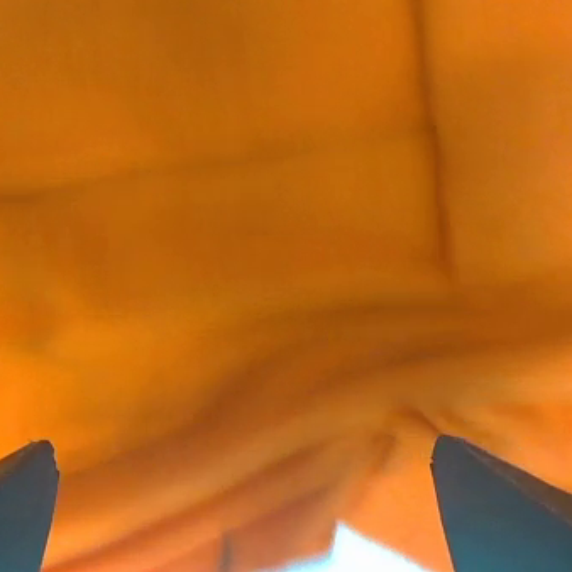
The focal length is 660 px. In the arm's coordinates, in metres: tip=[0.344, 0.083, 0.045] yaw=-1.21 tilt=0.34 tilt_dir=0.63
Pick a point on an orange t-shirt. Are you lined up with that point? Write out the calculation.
Orange t-shirt: pixel (225, 229)
Going straight down, the gripper lands at: (253, 390)
Gap right in the picture ~ -0.006 m
Gap up in the picture ~ 0.044 m
Picture right, in the arm's axes = (cos(yaw), sin(yaw)) = (cos(-1.21), sin(-1.21)) = (0.353, -0.936)
Picture up, in the arm's axes = (-sin(yaw), cos(yaw)) = (0.936, 0.353)
Move = gap right * picture right + gap up * picture up = -0.006 * (0.353, -0.936) + 0.044 * (0.936, 0.353) = (0.039, 0.021) m
Goal = tip + move = (0.344, 0.083) + (0.039, 0.021) = (0.383, 0.104) m
Length of the move = sqrt(0.039**2 + 0.021**2) = 0.044 m
Lined up (within 0.02 m)? 0.044 >= 0.02, so no
